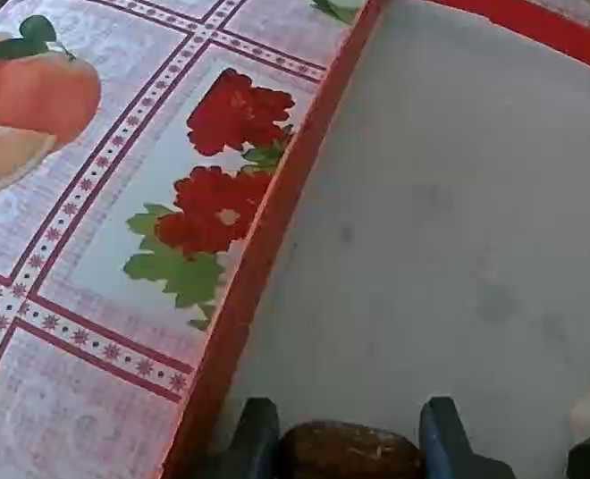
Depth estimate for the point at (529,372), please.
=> 13.7 cm
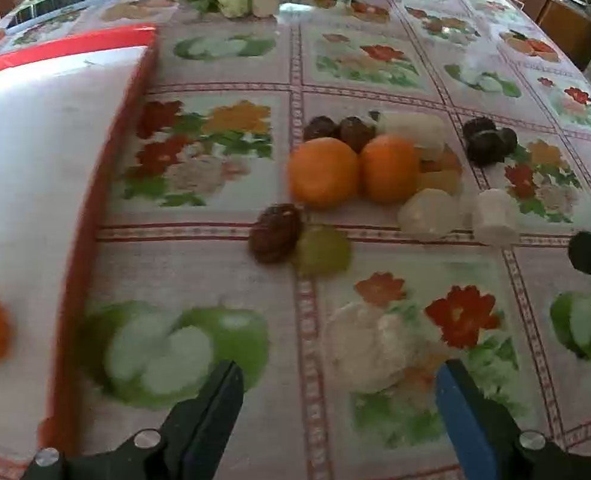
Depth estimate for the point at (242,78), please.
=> 24.9 cm
